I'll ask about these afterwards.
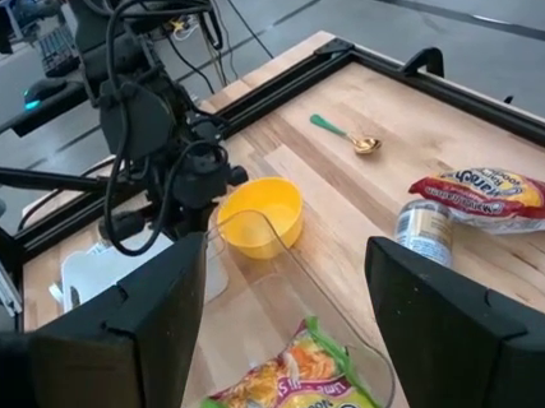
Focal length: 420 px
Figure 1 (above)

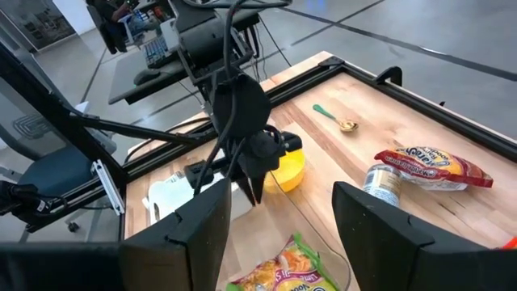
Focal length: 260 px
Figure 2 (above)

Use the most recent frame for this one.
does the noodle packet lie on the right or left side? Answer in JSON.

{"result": "right"}

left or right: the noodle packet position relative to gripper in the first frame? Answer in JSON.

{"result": "right"}

